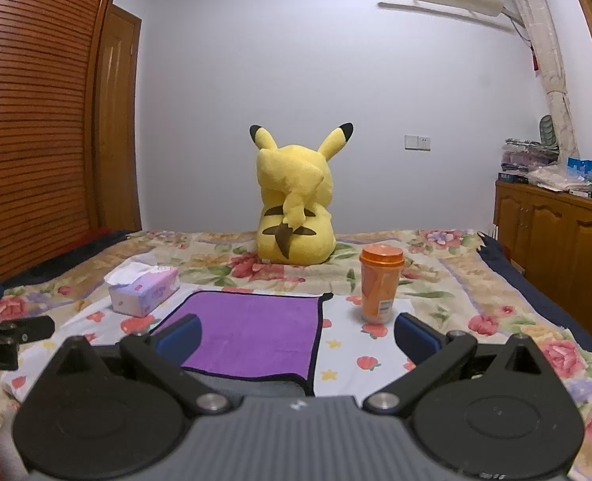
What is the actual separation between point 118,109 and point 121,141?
9.22 inches

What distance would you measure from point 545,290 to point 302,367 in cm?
141.9

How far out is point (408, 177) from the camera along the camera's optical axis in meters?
1.720

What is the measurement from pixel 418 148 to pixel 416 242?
0.939 metres

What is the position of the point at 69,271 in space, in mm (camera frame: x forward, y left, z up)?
(682, 684, -89)

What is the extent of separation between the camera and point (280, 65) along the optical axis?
1.635 meters

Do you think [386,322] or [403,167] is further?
[403,167]

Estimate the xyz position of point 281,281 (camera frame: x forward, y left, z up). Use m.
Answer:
(0.747, 0.038, -0.106)

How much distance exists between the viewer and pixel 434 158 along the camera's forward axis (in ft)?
5.441

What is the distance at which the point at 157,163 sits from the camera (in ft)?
6.266

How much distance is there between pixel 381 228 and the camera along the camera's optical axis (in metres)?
1.830

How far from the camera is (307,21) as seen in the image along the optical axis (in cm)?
152.6

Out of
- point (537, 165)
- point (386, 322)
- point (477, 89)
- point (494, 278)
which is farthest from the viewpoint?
point (477, 89)

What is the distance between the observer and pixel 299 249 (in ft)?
2.719

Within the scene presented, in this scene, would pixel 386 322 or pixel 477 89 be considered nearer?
pixel 386 322

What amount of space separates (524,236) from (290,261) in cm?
138.9

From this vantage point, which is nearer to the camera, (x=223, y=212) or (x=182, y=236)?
(x=182, y=236)

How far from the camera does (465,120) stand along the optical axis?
155.0 cm

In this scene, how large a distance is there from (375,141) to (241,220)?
101.1cm

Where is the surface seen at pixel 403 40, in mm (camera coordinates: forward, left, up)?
(1480, -688, 1311)

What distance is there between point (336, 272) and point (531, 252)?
1.247 m

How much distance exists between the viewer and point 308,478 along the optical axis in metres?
0.035

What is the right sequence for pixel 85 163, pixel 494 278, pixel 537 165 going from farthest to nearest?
pixel 537 165 > pixel 85 163 > pixel 494 278
